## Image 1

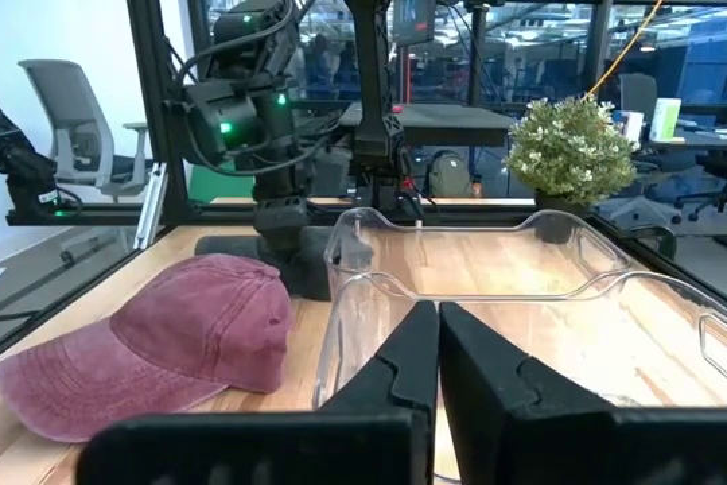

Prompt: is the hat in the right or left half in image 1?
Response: left

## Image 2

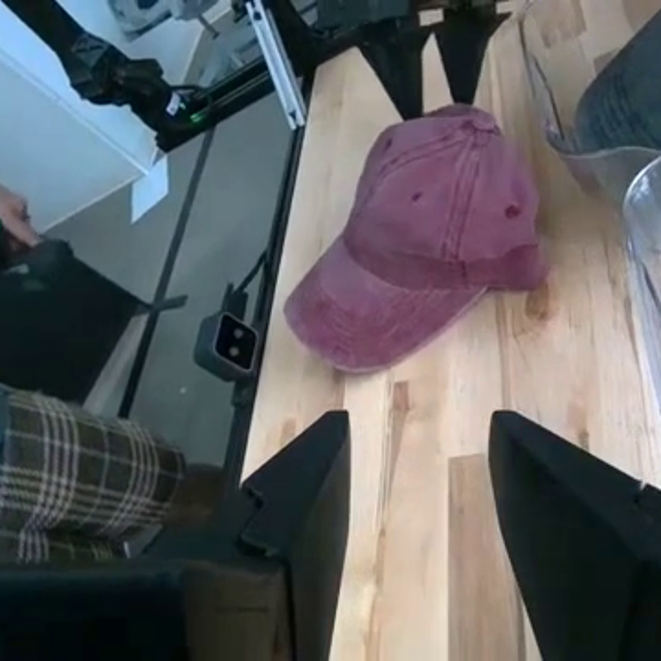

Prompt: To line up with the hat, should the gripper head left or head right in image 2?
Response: right

